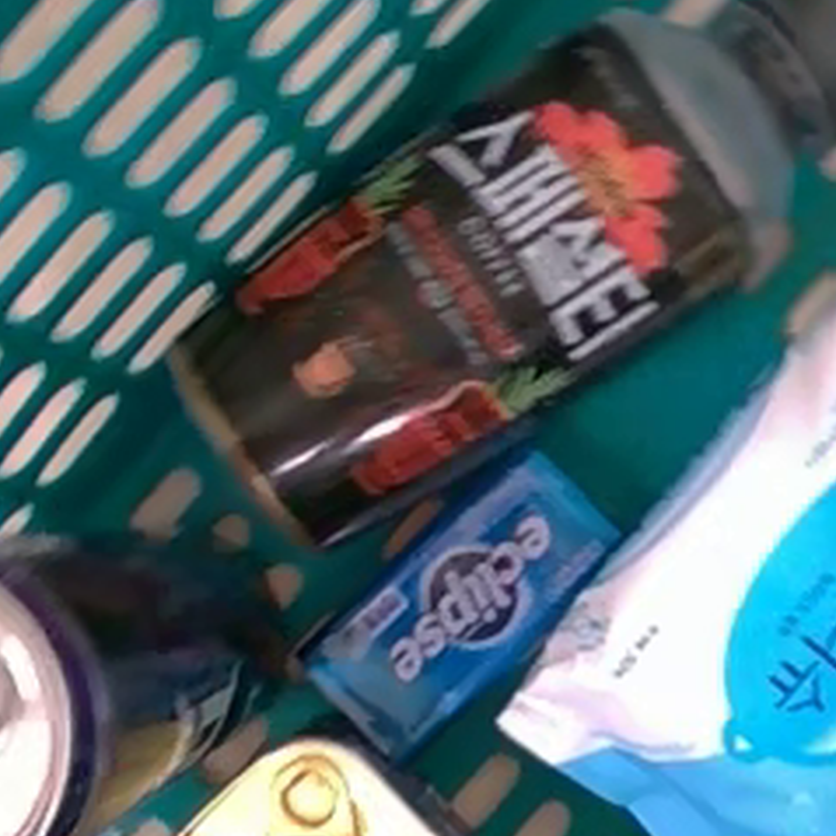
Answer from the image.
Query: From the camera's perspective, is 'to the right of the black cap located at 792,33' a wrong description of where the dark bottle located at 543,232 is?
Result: yes
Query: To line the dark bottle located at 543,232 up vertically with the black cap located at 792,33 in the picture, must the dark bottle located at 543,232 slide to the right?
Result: yes
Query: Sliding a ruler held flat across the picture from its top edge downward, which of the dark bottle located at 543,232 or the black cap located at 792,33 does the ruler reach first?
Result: the black cap
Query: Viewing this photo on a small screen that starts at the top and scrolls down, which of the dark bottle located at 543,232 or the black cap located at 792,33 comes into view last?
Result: the dark bottle
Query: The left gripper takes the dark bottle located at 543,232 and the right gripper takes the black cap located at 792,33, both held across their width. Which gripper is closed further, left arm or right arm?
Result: right arm
